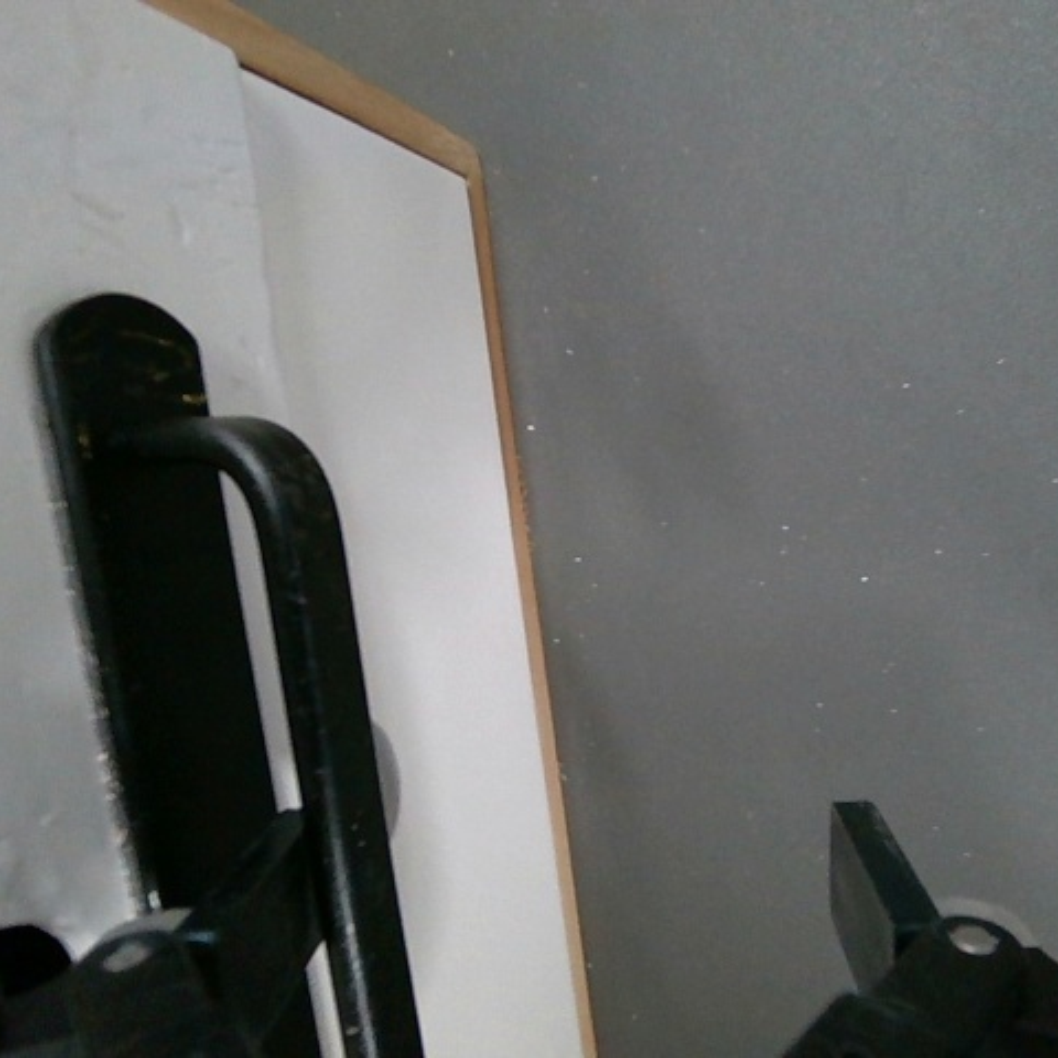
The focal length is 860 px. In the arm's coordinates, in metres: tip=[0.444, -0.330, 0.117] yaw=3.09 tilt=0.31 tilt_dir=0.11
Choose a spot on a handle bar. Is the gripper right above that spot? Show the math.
Handle bar: at (336, 728)
Where the gripper would land: (721, 674)
Error right in the image: about -0.028 m
Error up in the image: about 0.036 m, after correcting for the viewing angle (in raw pixels, the point is below the landing spot)
Image right, in the arm's axes = (cos(yaw), sin(yaw)) = (cos(3.09), sin(3.09)) = (-0.999, 0.052)
Image up, in the arm's axes = (-sin(yaw), cos(yaw)) = (-0.052, -0.999)
Move = error right * image right + error up * image up = -0.028 * (-0.999, 0.052) + 0.036 * (-0.052, -0.999) = (0.026, -0.037) m
Goal = tip + move = (0.444, -0.330) + (0.026, -0.037) = (0.470, -0.367) m
Length of the move = sqrt(0.026^2 + (-0.037)^2) = 0.045 m
Lined up (within 0.02 m)? 0.045 >= 0.02, so no
